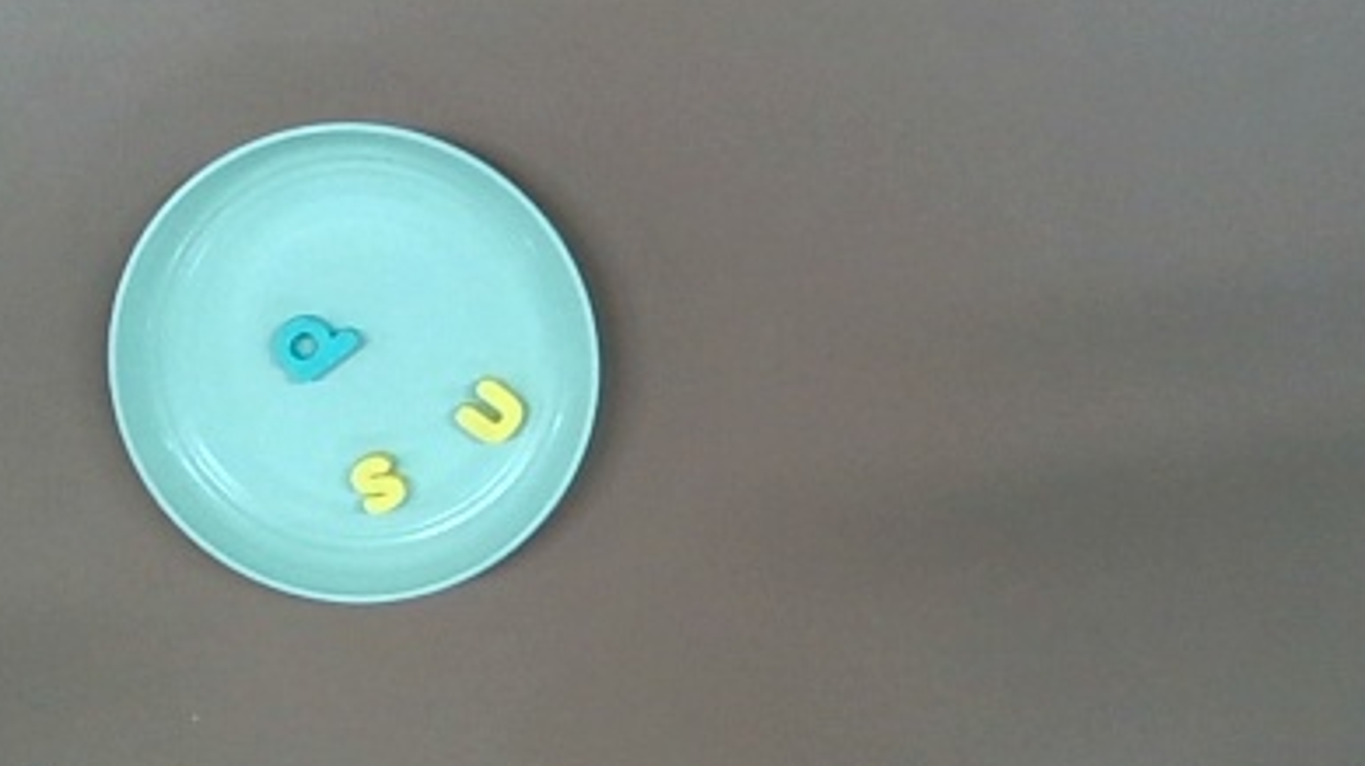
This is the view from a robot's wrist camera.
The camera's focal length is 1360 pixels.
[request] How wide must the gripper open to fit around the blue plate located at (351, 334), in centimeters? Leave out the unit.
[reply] 19.8
